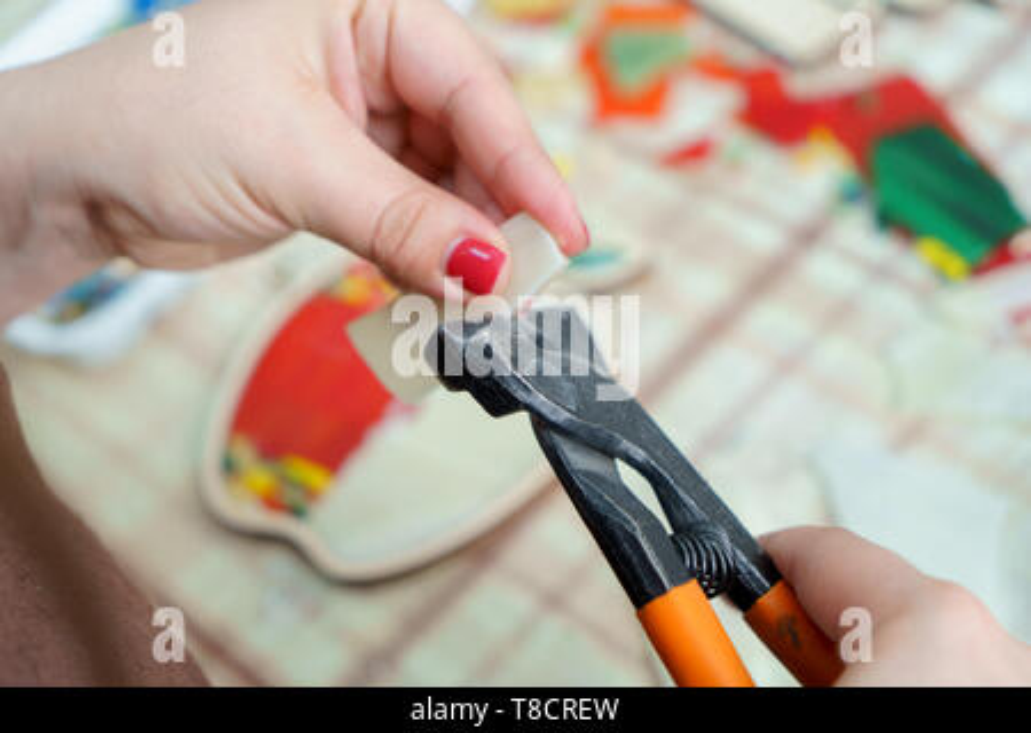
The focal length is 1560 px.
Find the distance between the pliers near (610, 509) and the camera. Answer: 14.2 inches or so.
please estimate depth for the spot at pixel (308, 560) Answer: About 20.1 inches from the camera.
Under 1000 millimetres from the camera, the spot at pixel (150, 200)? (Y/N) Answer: Y
